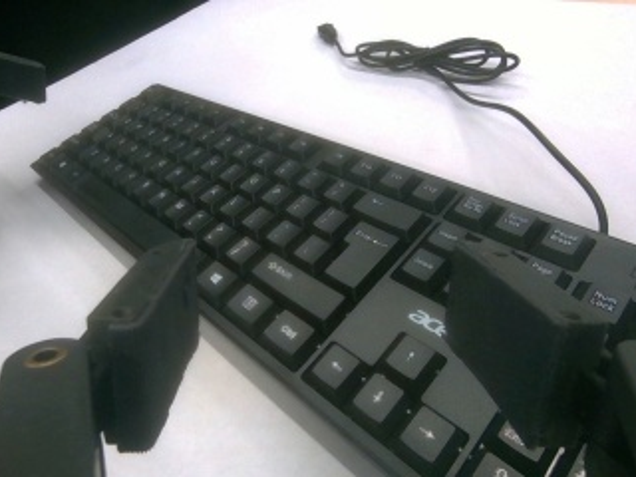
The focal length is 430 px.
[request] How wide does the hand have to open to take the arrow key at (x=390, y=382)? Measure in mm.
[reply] 12 millimetres
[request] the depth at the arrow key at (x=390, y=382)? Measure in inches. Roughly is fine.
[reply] 6 inches
